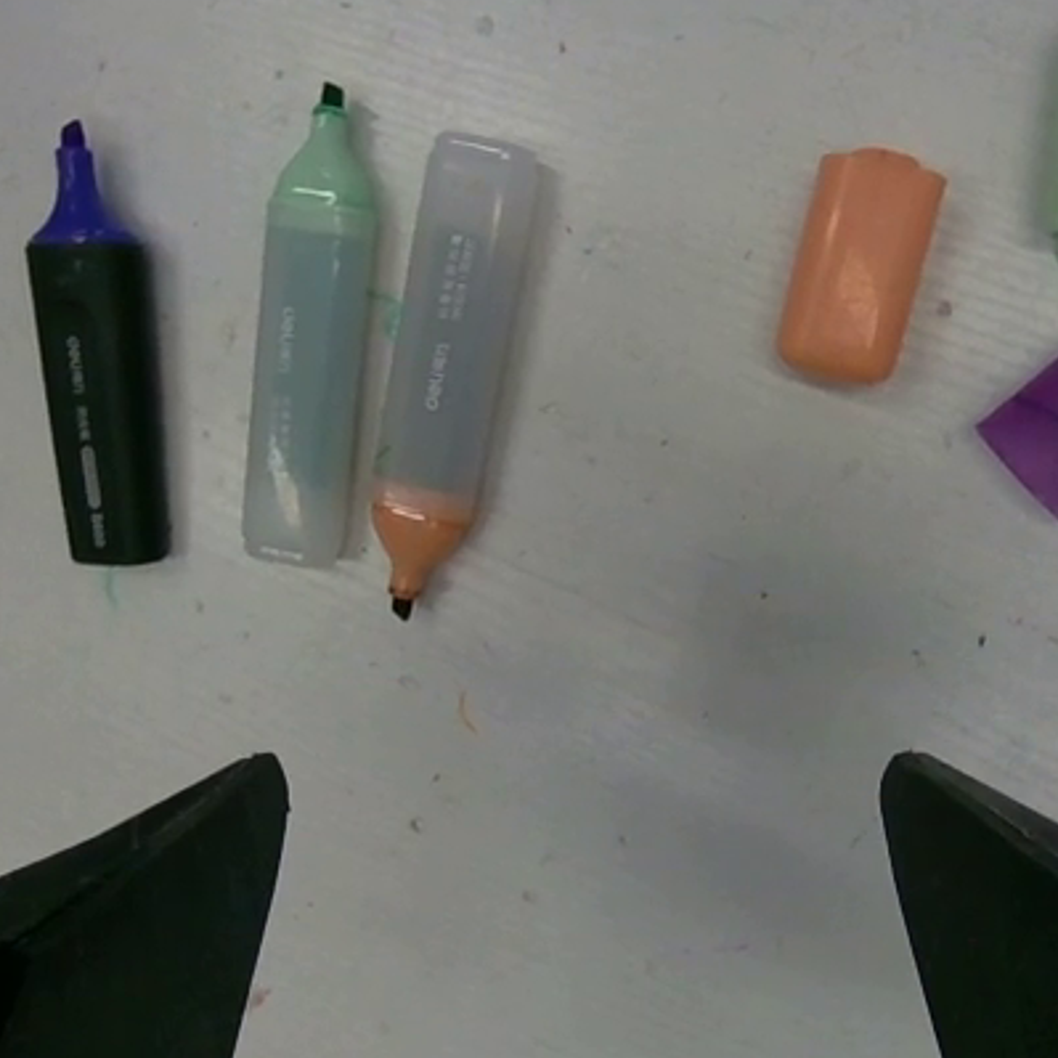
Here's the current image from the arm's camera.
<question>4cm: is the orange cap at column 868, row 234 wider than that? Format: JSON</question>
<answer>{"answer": false}</answer>
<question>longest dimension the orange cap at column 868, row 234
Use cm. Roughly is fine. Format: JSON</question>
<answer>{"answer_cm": 4}</answer>
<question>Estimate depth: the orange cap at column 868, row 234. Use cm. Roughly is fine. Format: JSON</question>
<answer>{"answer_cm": 19}</answer>
